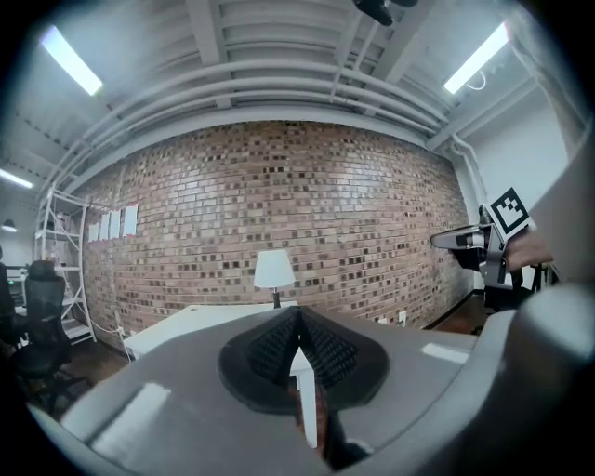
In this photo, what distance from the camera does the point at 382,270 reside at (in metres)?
1.080

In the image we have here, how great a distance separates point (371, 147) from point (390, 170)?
1.047 feet

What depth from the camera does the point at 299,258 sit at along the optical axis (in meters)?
1.004

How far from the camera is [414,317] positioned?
106.7 cm

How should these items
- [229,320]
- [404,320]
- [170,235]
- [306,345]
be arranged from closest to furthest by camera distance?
1. [306,345]
2. [229,320]
3. [170,235]
4. [404,320]

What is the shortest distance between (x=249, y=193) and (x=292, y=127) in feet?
2.643

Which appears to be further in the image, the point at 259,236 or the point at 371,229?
the point at 371,229

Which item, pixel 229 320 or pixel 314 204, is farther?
pixel 314 204

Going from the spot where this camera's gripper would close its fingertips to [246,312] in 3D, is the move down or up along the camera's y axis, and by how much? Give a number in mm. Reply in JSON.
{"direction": "down", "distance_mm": 408}

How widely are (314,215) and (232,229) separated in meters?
0.620

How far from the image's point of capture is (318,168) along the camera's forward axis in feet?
3.666

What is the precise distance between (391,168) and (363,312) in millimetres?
1458

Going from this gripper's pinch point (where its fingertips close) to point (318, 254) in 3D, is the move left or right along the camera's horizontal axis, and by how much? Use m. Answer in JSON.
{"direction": "right", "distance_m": 0.155}

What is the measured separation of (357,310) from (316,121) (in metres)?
1.828

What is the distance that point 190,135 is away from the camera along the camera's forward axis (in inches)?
40.02

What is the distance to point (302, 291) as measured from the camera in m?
0.977

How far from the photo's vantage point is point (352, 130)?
124.7 centimetres

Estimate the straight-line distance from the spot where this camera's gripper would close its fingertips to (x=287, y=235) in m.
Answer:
0.909

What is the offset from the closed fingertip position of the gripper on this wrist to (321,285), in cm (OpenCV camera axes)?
(17.5, 31.0, 88.9)

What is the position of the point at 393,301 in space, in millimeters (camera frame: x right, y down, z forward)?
(884, 589, 1059)

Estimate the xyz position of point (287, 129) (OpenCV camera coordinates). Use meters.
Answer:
(-0.084, -1.027, 1.142)

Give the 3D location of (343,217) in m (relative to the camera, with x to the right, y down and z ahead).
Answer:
(0.379, -0.162, 1.089)

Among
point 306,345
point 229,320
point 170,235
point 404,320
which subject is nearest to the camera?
point 306,345

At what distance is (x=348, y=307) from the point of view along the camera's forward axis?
1.003 meters

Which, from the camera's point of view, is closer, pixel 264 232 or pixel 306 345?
pixel 306 345

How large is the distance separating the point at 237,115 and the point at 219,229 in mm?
1196

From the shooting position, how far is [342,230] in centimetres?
107.4
